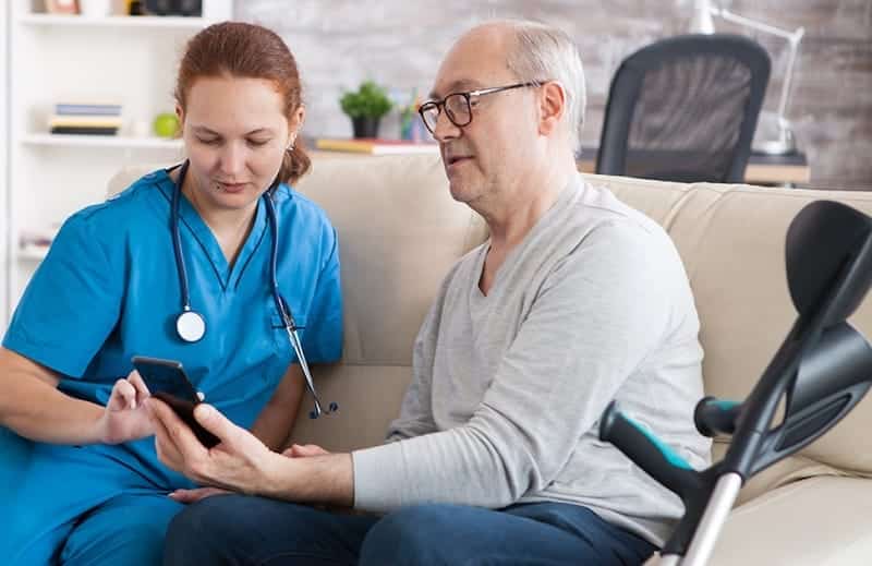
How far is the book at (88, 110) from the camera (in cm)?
433.2
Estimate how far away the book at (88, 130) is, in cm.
433.6
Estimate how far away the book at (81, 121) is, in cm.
432.8
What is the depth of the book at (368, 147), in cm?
394.1
